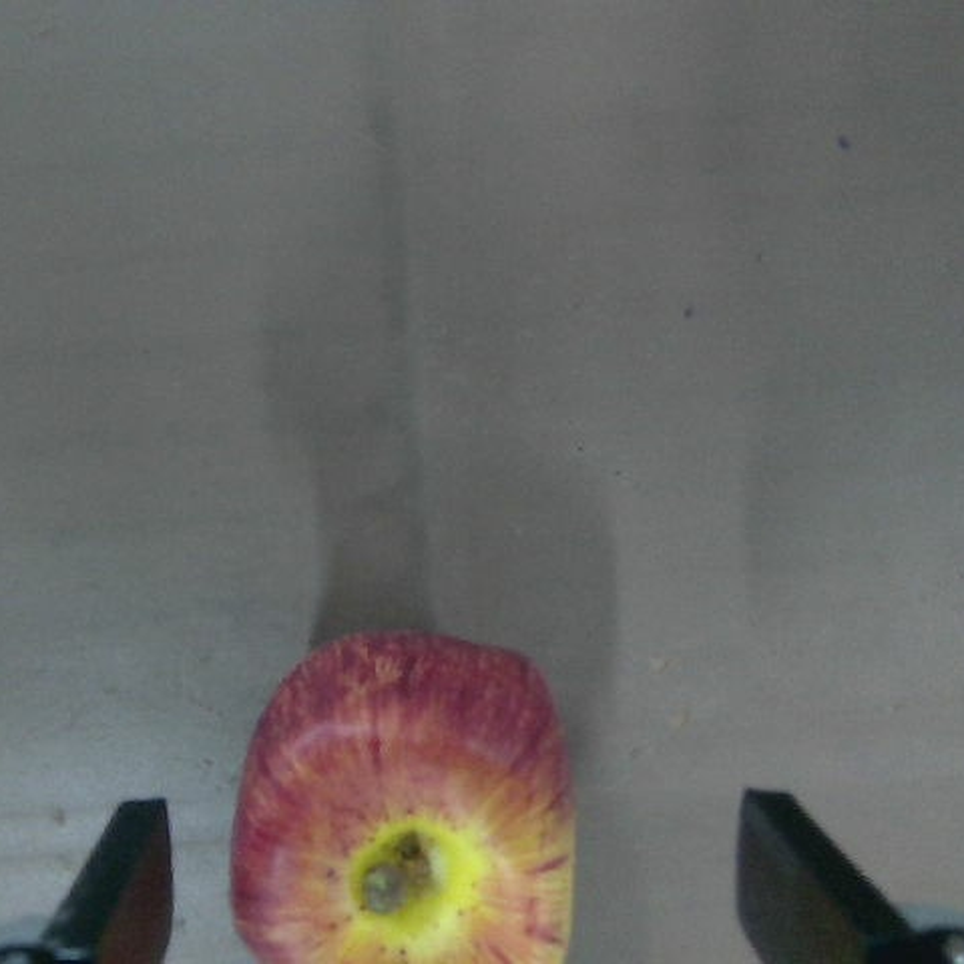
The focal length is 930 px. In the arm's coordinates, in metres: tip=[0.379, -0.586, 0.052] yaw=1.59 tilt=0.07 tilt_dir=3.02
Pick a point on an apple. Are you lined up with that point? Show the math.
Apple: pixel (404, 824)
Spot straight below the gripper: (449, 820)
Gap right in the picture ≈ -0.008 m
Gap up in the picture ≈ 0.004 m
Picture right, in the arm's axes = (cos(yaw), sin(yaw)) = (cos(1.59), sin(1.59)) = (-0.019, 1.000)
Picture up, in the arm's axes = (-sin(yaw), cos(yaw)) = (-1.000, -0.019)
Move = gap right × picture right + gap up × picture up = -0.008 × (-0.019, 1.000) + 0.004 × (-1.000, -0.019) = (-0.004, -0.008) m
Target = tip + move = (0.379, -0.586) + (-0.004, -0.008) = (0.375, -0.594) m
Distance to move = √((-0.004)² + (-0.008)²) = 0.009 m
Lined up (within 0.02 m)? 0.009 < 0.02, so yes
